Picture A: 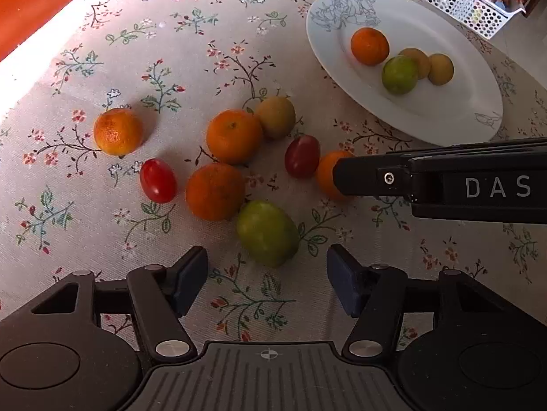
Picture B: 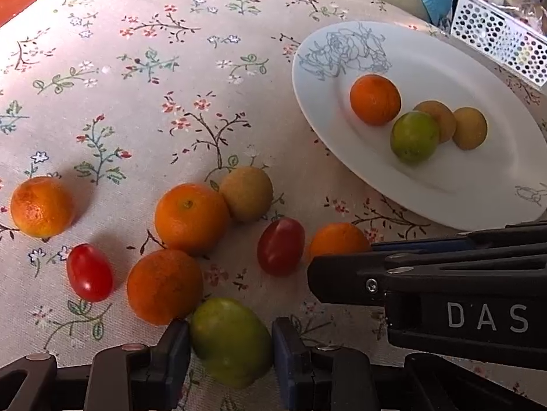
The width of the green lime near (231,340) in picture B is 25 millimetres.
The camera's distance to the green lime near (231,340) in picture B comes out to 143 millimetres.
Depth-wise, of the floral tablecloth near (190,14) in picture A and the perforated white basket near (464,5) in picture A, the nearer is the floral tablecloth.
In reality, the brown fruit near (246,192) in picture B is 24 millimetres wide.
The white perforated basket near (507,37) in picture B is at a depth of 994 millimetres.
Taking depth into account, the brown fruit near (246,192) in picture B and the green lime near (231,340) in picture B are 80 millimetres apart.
